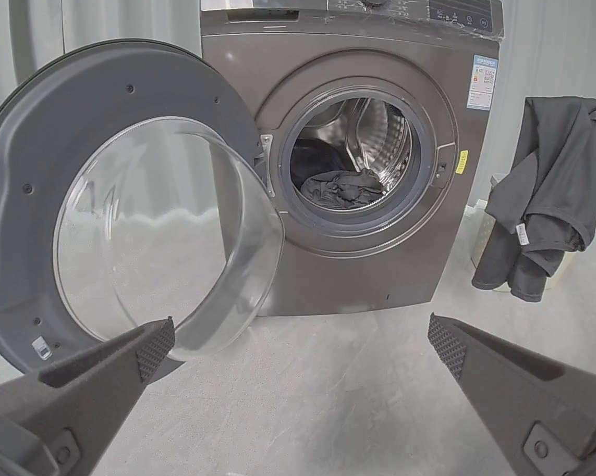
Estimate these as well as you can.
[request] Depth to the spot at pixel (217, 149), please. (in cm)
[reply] Approximately 34.4 cm
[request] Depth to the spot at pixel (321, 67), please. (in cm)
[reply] Approximately 41.0 cm
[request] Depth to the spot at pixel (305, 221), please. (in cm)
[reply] Approximately 59.3 cm
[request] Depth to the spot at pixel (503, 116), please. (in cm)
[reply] Approximately 103.7 cm
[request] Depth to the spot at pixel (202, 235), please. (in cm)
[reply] Approximately 38.4 cm
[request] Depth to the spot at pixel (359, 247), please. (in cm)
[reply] Approximately 64.5 cm
